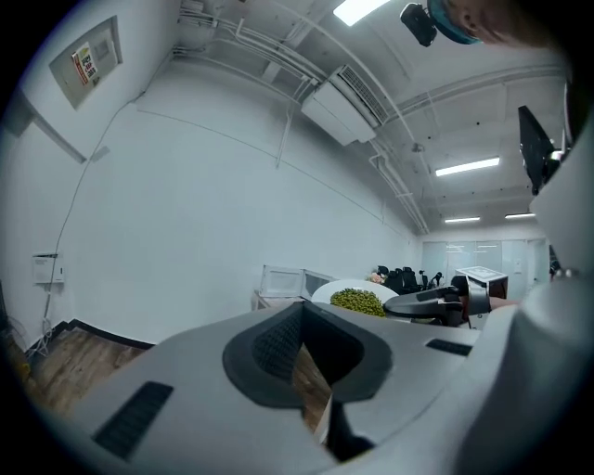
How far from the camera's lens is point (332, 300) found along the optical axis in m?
0.207

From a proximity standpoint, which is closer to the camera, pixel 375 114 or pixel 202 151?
pixel 202 151

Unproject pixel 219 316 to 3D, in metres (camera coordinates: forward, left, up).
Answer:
(1.057, 0.723, -0.745)

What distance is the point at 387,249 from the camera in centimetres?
300.3

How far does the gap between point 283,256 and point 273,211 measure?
0.487 meters

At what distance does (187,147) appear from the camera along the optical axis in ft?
3.037

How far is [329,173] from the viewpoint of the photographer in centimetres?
191.9

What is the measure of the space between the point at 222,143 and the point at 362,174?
2.412 m

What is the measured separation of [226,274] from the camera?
1.126 meters

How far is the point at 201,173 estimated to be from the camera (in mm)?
1016

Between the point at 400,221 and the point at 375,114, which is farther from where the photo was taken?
the point at 400,221

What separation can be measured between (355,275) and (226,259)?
1948mm

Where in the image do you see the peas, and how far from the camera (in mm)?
[357, 300], 195 mm

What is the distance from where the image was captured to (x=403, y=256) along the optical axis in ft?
12.413

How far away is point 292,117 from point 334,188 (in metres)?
1.173

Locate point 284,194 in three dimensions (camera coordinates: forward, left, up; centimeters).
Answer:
(148.7, 16.6, 43.7)

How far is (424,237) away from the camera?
4.617m

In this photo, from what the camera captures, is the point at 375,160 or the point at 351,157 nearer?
the point at 375,160
